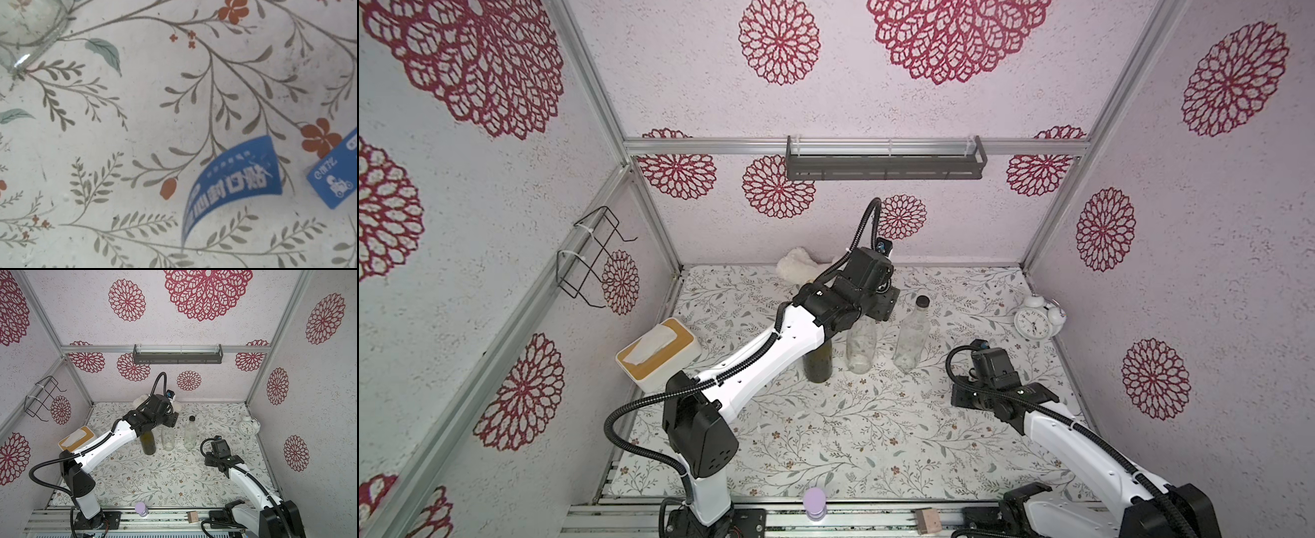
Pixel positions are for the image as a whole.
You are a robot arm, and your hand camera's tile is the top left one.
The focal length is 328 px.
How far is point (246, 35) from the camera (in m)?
0.173
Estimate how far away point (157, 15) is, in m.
0.182
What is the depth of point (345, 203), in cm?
15.8
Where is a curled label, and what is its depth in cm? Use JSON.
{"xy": [234, 173], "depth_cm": 16.7}
